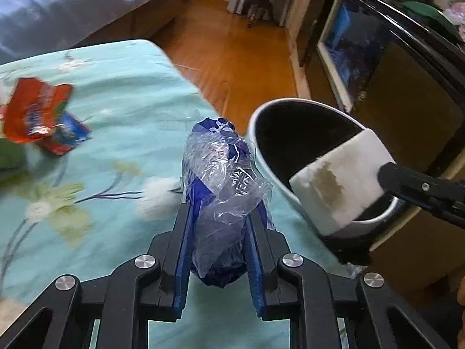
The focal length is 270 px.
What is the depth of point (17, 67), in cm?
25.0
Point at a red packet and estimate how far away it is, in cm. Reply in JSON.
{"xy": [35, 108], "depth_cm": 16.5}
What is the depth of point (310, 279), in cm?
6.5
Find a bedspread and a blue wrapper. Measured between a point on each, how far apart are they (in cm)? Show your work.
Bedspread: at (88, 210), depth ~ 15.8 cm
Blue wrapper: at (225, 186), depth ~ 11.5 cm
Offset in the image plane ~ 9.3 cm
Depth offset = 15.8 - 11.5 = 4.3 cm
Total distance = sqrt(offset in the image plane**2 + depth offset**2) = sqrt(9.3**2 + 4.3**2) = 10.2 cm
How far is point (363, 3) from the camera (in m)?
0.654
